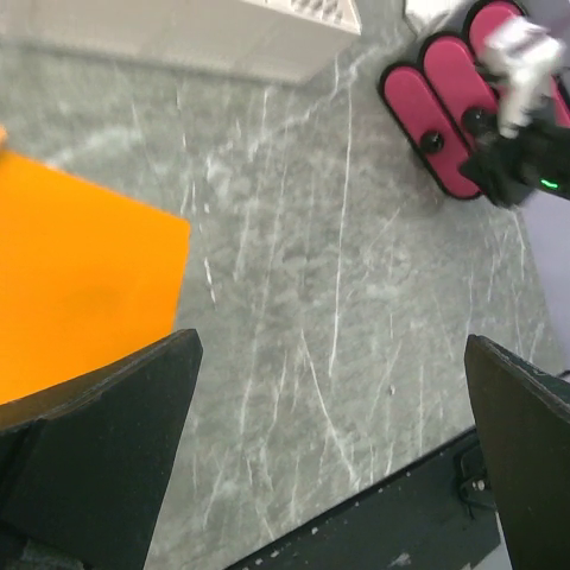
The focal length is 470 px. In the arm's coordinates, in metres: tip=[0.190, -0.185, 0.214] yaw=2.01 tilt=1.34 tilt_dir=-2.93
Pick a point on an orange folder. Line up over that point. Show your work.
Orange folder: pixel (78, 264)
Going straight down, the gripper lands at: (112, 397)
Error right in the picture: about -0.035 m
Error up in the picture: about 0.078 m
Picture right, in the arm's axes = (cos(yaw), sin(yaw)) = (cos(2.01), sin(2.01)) = (-0.425, 0.905)
Picture up, in the arm's axes = (-sin(yaw), cos(yaw)) = (-0.905, -0.425)
Move = error right * picture right + error up * picture up = -0.035 * (-0.425, 0.905) + 0.078 * (-0.905, -0.425) = (-0.056, -0.065) m
Goal = tip + move = (0.190, -0.185) + (-0.056, -0.065) = (0.134, -0.250) m
Length of the move = sqrt((-0.056)^2 + (-0.065)^2) = 0.086 m
Lined up before moving (within 0.02 m)? 0.086 >= 0.02, so no
